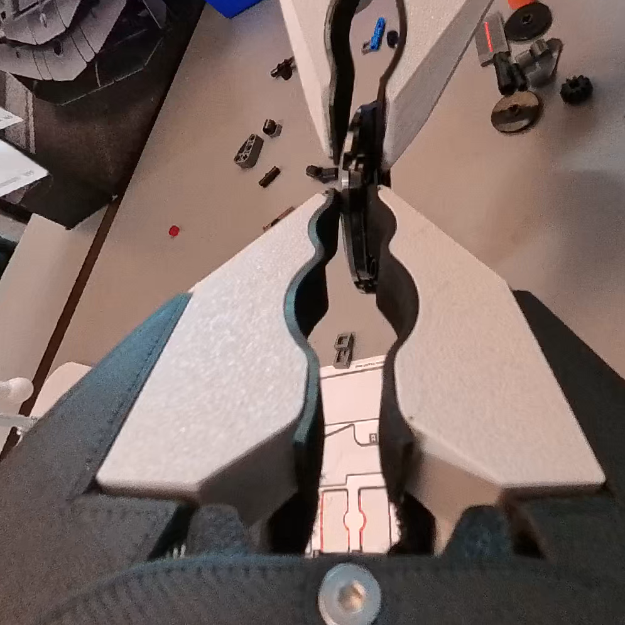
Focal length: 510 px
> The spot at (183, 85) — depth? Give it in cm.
approximately 45.7 centimetres
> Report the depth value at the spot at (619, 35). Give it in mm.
approximately 207 millimetres
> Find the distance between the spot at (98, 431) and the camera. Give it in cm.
approximately 7.5 centimetres
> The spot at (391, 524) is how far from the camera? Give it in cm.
approximately 21.0 centimetres
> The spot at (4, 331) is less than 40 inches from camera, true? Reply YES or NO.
YES
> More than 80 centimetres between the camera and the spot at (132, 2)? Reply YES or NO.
NO
